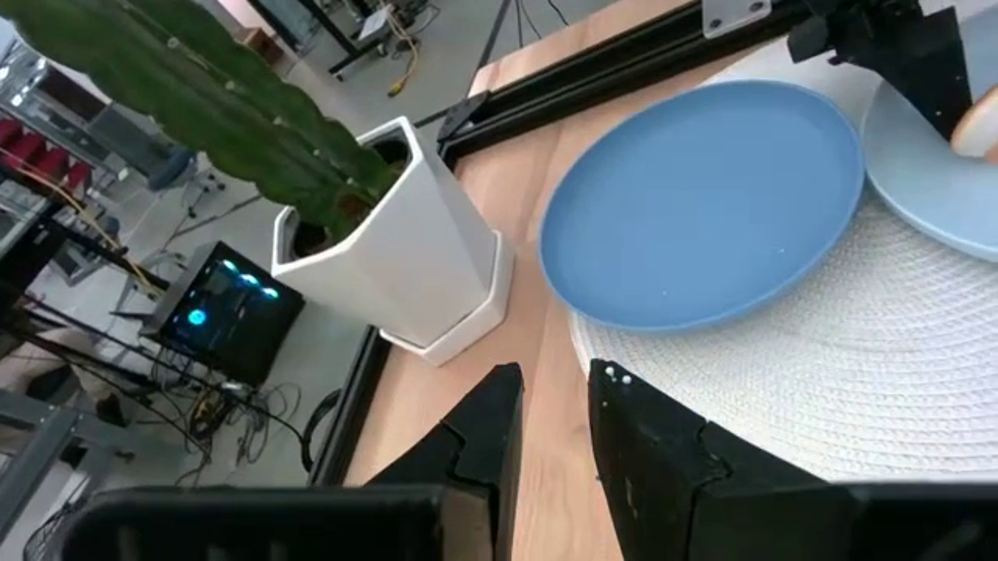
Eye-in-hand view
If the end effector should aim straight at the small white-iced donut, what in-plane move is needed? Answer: That's 22.0cm to the right and 3.5cm up.
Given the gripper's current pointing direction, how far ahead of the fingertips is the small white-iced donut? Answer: Approx. 16.1cm.
